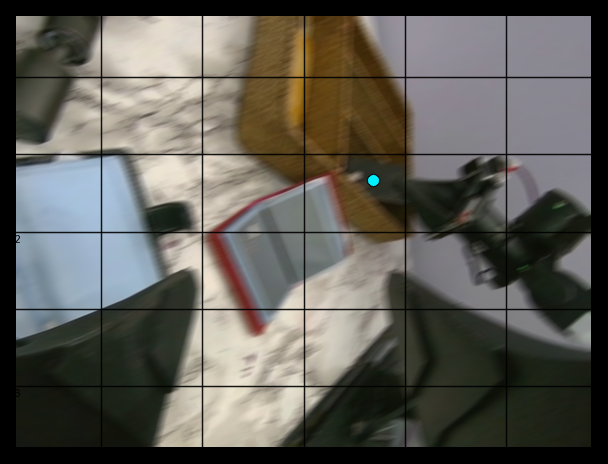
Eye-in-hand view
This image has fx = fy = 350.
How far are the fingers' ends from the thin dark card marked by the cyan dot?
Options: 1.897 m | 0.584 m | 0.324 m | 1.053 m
0.324 m
